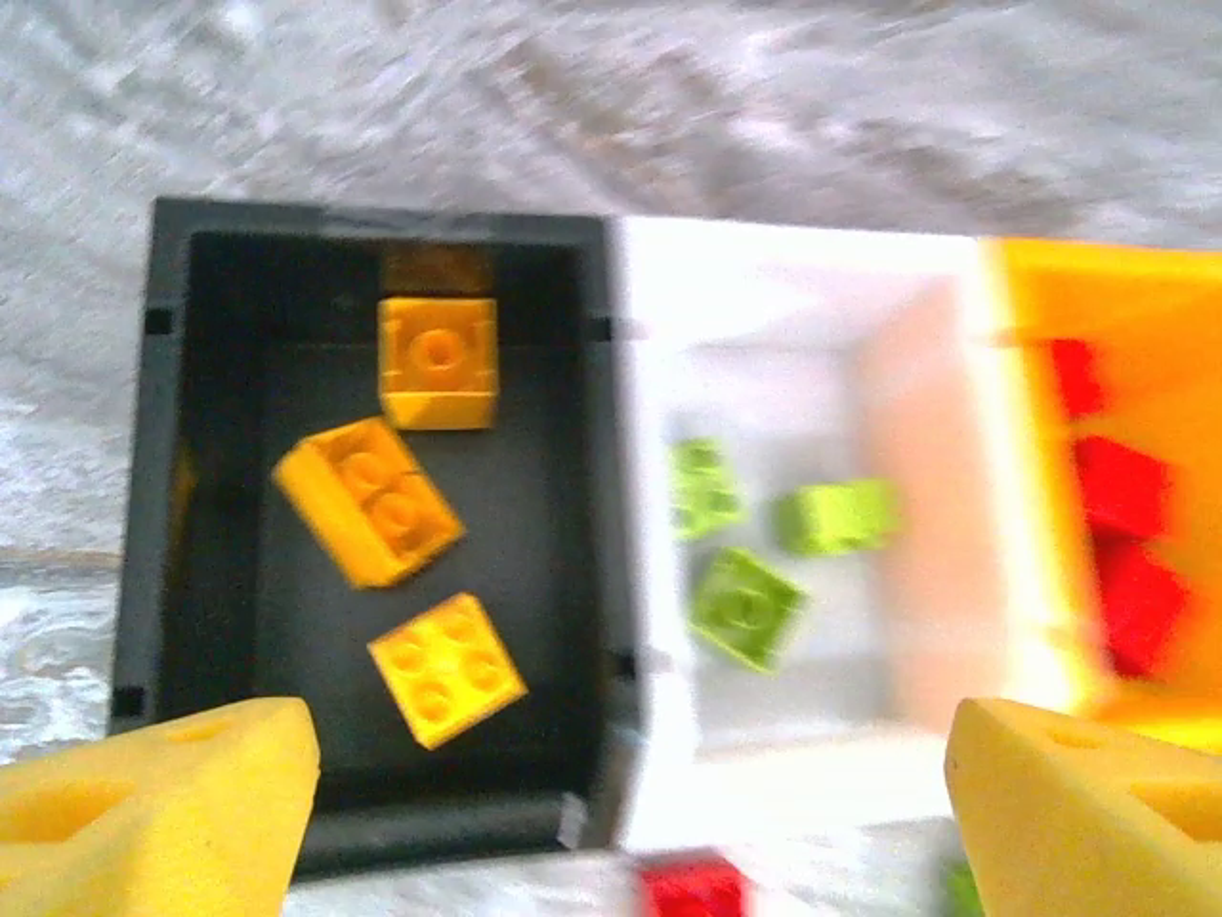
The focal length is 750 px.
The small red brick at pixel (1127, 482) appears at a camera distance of 28cm.
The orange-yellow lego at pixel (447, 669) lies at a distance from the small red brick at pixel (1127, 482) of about 26cm.
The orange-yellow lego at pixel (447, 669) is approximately 3cm in width.
